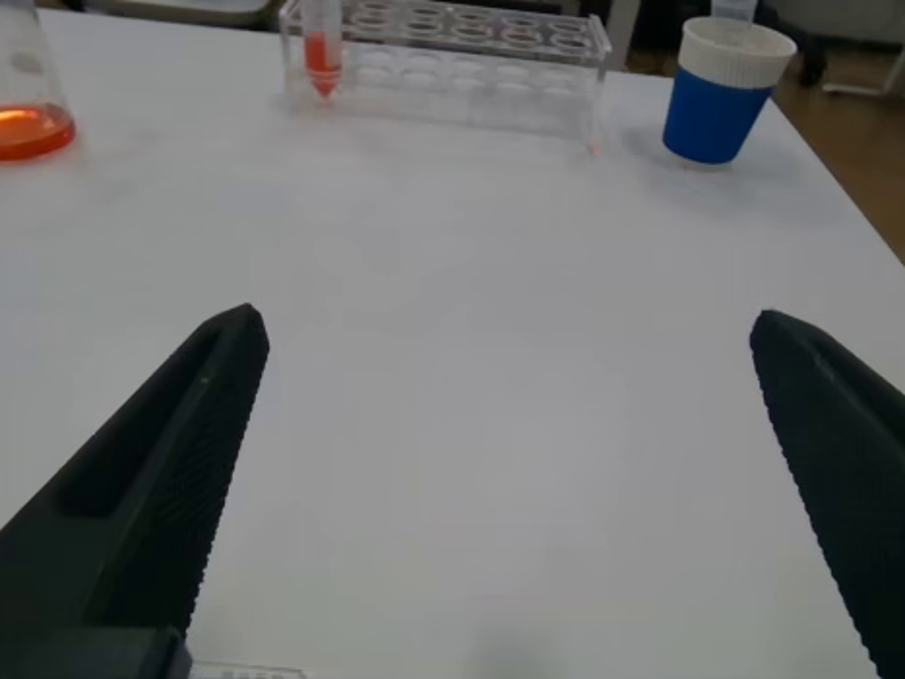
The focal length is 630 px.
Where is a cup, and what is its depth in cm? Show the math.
Pixel: (735, 55)
Opposite edges: (675, 83), (764, 101)
Size in the image = sqrt((764 - 675)**2 + (101 - 83)**2) = 91 px
Actual size ~ 6.3 cm
Depth = focal length * actual size / size in the image = 630 * 6.3 / 91 = 43.6 cm
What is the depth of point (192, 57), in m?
0.556
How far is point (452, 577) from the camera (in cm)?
23.4
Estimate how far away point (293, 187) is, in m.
0.419
